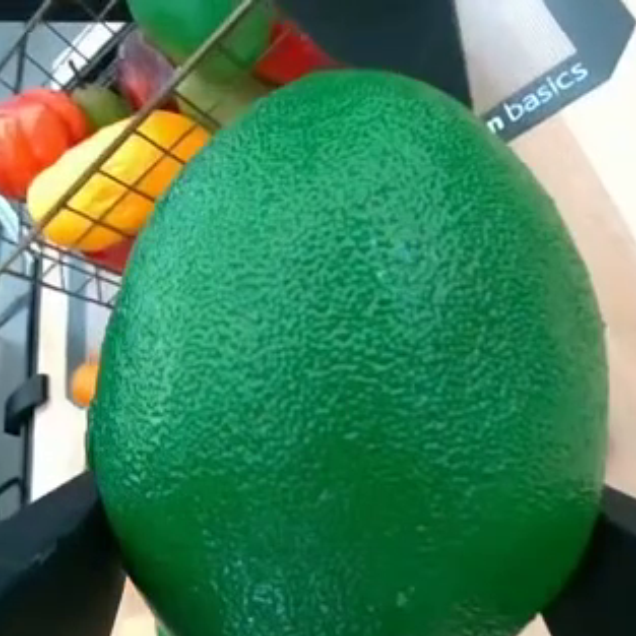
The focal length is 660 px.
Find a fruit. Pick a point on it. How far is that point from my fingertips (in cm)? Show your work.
Where the fingertips would meet: pixel (318, 482), depth ≈ 10.9 cm
Fruit: pixel (348, 415), depth ≈ 6.8 cm
Forward = object depth - fingertip depth = 6.8 - 10.9 = -4.1 cm
Right of the fingertips ≈ -0.1 cm
Down from the fingertips ≈ -1.4 cm
Total distance = sqrt(forward^2 + right^2 + down^2) = sqrt((-4.1)^2 + (-0.1)^2 + (-1.4)^2) = 4.3 cm
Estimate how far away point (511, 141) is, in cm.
31.8
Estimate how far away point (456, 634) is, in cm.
7.4
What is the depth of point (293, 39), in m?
0.327
